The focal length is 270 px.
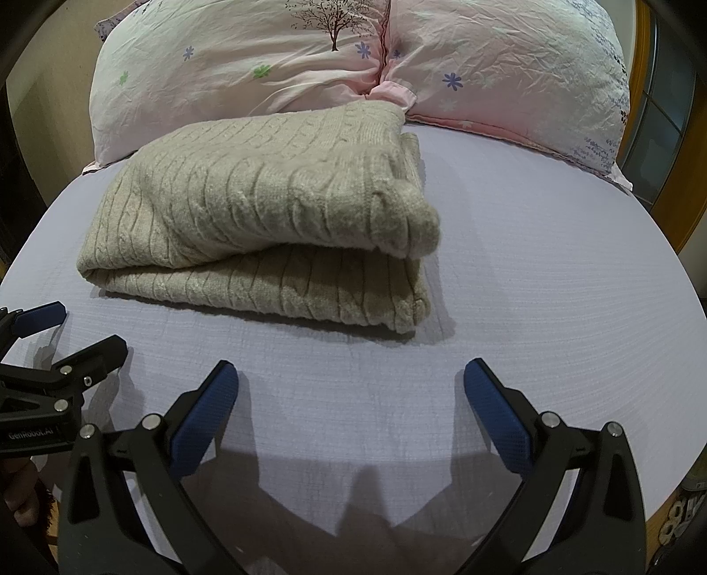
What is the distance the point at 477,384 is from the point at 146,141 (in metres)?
0.496

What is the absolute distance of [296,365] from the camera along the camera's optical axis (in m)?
0.115

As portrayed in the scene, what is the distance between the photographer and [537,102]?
0.236m

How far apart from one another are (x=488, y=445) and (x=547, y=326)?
0.265 ft

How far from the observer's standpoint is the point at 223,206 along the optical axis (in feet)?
0.293

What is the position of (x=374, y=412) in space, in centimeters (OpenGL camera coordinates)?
(0.8, -5.0, -10.4)

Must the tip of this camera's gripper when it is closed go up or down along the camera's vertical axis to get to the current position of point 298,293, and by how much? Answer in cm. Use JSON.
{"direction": "up", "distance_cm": 3.5}

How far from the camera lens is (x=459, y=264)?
15.6cm

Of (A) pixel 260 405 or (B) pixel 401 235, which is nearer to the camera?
(B) pixel 401 235

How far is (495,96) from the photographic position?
0.822ft

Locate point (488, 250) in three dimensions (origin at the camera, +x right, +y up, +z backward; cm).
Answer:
(8.9, 2.7, -16.5)

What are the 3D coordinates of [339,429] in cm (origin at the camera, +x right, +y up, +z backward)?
(-0.6, -5.5, -10.0)

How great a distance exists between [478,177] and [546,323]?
0.162 m

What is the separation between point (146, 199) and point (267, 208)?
0.094m

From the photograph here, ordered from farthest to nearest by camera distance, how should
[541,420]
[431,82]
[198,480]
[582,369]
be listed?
[431,82] > [582,369] > [198,480] > [541,420]

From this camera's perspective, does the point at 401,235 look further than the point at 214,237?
No

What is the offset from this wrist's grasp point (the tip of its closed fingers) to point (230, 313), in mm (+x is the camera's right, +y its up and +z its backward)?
(-65, 25, 0)

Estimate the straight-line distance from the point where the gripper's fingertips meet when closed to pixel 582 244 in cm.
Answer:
22.9

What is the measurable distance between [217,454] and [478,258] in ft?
0.583

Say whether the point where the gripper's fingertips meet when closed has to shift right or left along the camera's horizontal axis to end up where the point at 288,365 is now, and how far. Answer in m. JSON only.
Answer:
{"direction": "left", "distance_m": 0.030}

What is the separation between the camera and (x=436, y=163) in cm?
23.6

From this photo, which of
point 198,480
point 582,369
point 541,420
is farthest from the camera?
point 582,369

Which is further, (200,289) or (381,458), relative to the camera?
(200,289)

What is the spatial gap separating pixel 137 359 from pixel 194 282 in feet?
0.188

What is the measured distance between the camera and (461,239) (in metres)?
0.170

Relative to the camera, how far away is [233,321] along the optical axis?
0.416ft

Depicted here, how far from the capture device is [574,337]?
124 millimetres
